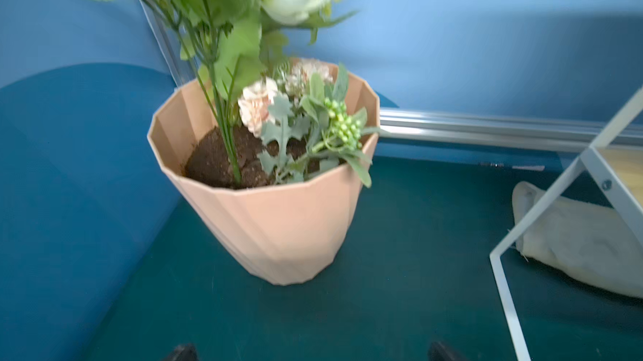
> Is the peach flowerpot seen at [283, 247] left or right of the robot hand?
The peach flowerpot seen at [283, 247]? left.
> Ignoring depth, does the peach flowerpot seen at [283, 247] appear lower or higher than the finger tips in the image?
The peach flowerpot seen at [283, 247] is higher in the image.
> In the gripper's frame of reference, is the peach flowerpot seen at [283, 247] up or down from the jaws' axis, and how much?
It's 2.9 cm down in the gripper's frame.
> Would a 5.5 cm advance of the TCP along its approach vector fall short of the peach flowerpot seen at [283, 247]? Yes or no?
yes
